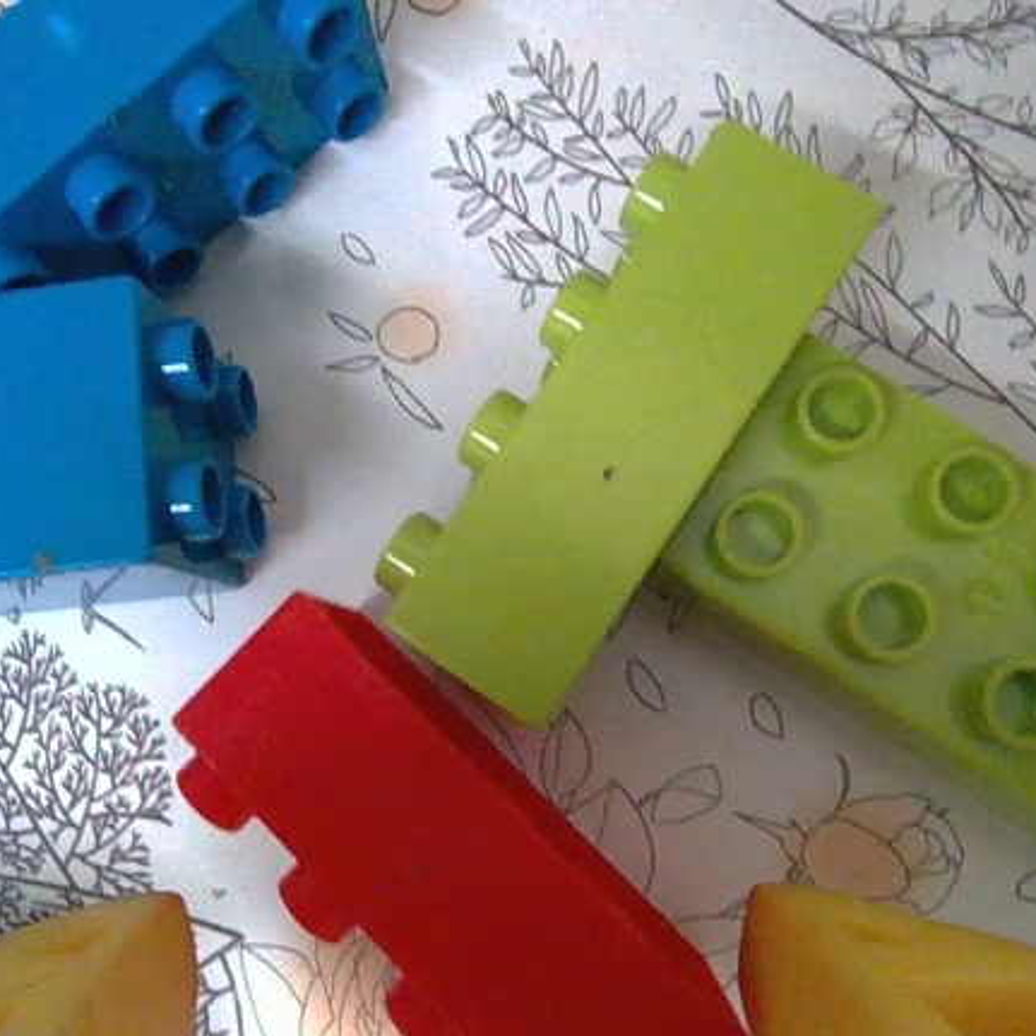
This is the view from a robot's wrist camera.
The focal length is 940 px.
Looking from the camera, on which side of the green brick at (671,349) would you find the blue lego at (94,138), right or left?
left
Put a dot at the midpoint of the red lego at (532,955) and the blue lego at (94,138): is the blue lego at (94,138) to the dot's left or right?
left
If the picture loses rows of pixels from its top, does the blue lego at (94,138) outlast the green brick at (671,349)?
no
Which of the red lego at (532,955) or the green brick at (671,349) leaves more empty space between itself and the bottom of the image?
the green brick
